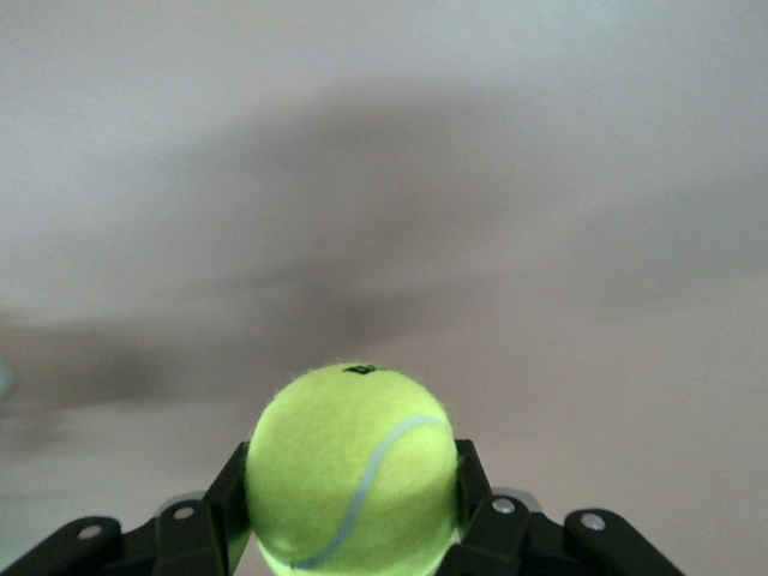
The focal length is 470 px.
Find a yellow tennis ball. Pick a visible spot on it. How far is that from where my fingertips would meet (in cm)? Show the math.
Where the fingertips would meet: at (356, 459), depth: about 16.4 cm
Yellow tennis ball: at (351, 461), depth: about 12.2 cm
Ahead = object depth - fingertip depth = 12.2 - 16.4 = -4.2 cm
Right of the fingertips: about 0.1 cm
Down from the fingertips: about -1.5 cm
Distance = sqrt(ahead^2 + right^2 + down^2) = sqrt((-4.2)^2 + 0.1^2 + (-1.5)^2) = 4.5 cm
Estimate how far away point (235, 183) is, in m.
0.27
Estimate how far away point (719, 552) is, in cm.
36.0
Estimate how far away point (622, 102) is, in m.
0.23
